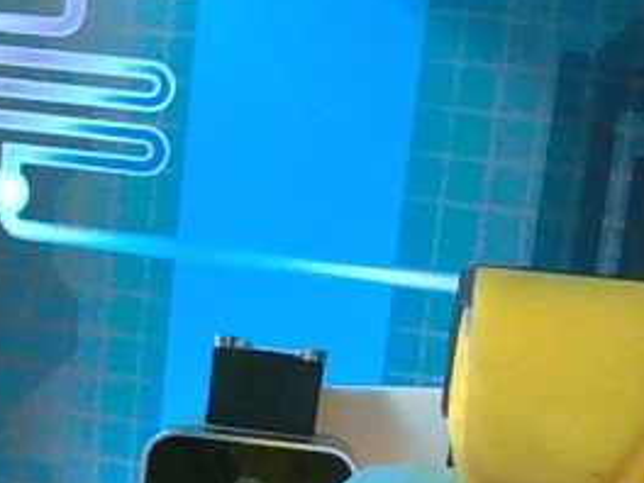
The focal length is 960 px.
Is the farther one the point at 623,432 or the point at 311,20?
the point at 311,20

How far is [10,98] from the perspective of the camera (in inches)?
34.49

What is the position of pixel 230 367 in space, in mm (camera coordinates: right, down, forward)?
(-18, 26, 195)

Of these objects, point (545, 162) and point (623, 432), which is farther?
point (545, 162)

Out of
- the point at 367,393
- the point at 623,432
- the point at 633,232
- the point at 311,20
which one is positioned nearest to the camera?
the point at 623,432

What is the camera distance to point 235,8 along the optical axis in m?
0.838

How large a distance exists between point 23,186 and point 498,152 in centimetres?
41.4

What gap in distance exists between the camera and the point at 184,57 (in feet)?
2.774

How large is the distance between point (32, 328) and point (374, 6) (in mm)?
407

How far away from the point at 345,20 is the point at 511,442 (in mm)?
751

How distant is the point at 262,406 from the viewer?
192mm

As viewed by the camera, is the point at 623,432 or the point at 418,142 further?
the point at 418,142

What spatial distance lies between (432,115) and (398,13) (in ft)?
0.286

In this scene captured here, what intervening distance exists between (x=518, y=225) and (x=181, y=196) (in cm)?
28.7

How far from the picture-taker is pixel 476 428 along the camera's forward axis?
0.317ft

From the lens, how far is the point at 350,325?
0.810 m

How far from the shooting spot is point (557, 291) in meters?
0.107

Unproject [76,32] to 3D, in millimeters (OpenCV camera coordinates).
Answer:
(-207, -174, 865)

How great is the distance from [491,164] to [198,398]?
321mm

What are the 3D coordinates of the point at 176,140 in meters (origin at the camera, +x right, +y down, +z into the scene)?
(-0.122, -0.083, 0.845)

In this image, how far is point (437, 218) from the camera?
2.617 feet

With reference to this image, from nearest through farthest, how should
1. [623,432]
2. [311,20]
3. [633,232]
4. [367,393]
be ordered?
[623,432], [367,393], [633,232], [311,20]

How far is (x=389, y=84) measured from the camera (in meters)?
0.809
